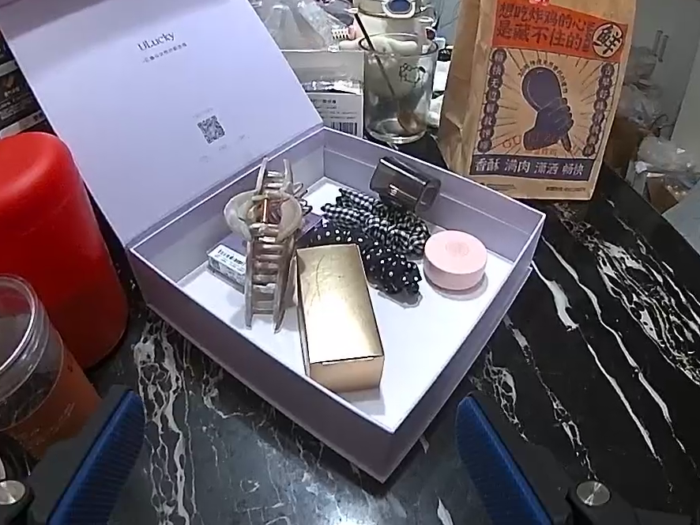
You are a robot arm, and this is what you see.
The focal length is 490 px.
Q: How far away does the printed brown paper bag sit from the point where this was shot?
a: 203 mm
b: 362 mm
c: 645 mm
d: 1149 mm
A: b: 362 mm
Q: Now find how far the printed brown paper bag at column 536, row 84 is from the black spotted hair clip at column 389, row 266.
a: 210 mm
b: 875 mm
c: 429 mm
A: a: 210 mm
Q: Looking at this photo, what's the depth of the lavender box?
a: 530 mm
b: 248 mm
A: b: 248 mm
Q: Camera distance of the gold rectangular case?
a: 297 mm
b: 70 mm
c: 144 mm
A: a: 297 mm
